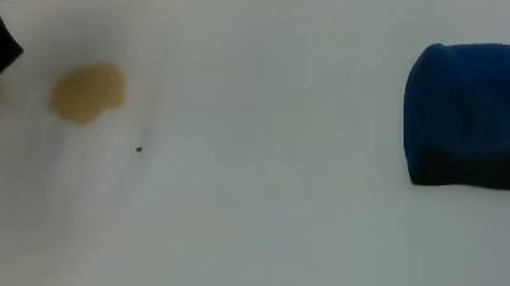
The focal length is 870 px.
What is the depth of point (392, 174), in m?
0.589
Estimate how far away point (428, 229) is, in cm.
56.7
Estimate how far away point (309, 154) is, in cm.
59.9
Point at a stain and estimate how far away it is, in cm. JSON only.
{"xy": [92, 89], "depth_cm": 62.7}
